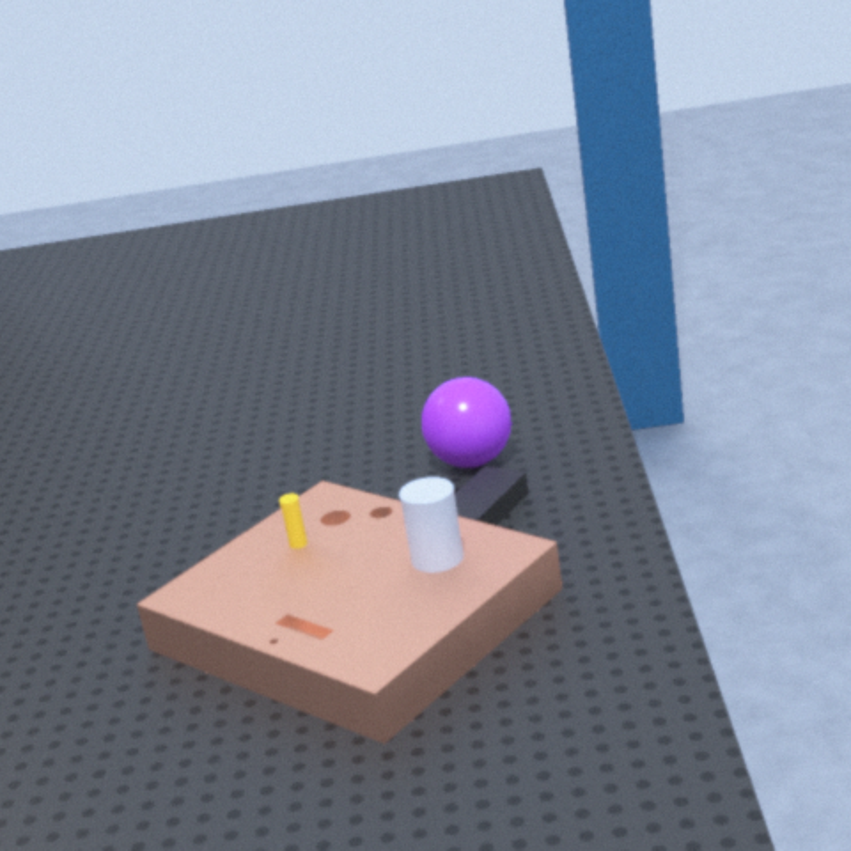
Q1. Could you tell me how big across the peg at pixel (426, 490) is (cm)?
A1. 3

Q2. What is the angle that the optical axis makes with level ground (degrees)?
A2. 25

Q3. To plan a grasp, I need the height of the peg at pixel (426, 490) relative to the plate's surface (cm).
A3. 4

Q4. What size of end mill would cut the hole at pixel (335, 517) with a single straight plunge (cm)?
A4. 2

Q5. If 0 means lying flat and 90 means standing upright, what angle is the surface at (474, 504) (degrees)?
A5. 0

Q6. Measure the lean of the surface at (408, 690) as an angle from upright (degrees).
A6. 0

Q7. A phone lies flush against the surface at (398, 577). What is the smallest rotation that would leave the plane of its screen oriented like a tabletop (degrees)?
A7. 0

